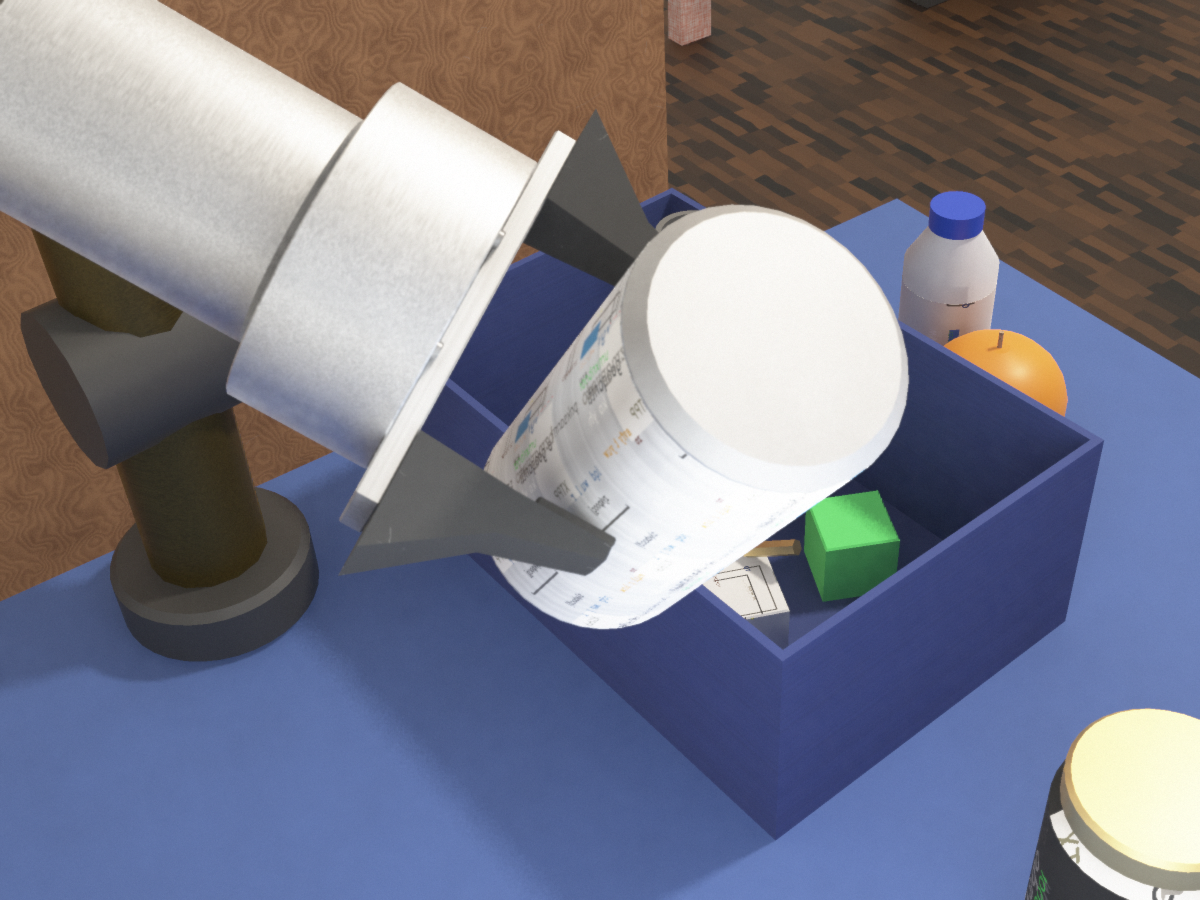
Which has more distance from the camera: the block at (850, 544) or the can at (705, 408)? When the can at (705, 408) and the block at (850, 544) are compared by camera distance, the farther is the block.
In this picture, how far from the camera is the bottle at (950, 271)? The bottle at (950, 271) is at a depth of 33.3 inches.
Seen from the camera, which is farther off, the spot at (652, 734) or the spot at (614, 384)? Comparing the spot at (614, 384) and the spot at (652, 734), the more distant object is the spot at (652, 734).
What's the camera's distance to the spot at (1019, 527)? Looking through the camera, the spot at (1019, 527) is about 26.6 inches away.
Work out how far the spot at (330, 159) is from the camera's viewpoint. The spot at (330, 159) lies at roughly 13.1 inches from the camera.
